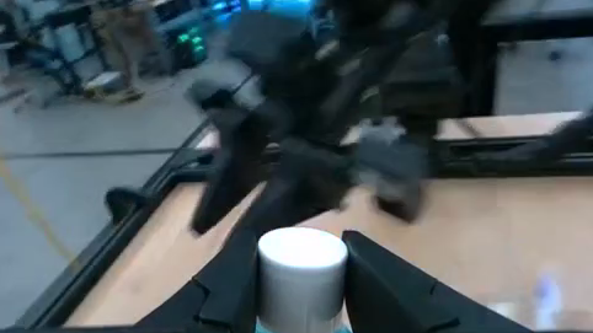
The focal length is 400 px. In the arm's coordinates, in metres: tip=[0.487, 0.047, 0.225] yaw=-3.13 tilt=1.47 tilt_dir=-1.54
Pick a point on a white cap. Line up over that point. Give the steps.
White cap: at (300, 269)
Spot straight below the gripper: (300, 245)
Gap right in the picture ≈ 0.000 m
Gap up in the picture ≈ -0.019 m
Picture right, in the arm's axes = (cos(yaw), sin(yaw)) = (cos(-3.13), sin(-3.13)) = (-1.000, -0.012)
Picture up, in the arm's axes = (-sin(yaw), cos(yaw)) = (0.012, -1.000)
Move = gap right * picture right + gap up * picture up = 0.000 * (-1.000, -0.012) + (-0.019) * (0.012, -1.000) = (0.000, 0.019) m
Goal = tip + move = (0.487, 0.047) + (0.000, 0.019) = (0.487, 0.066) m
Distance to move = sqrt(0.000^2 + 0.019^2) = 0.019 m
Lined up to begin with (within 0.02 m)? 0.019 < 0.02, so yes
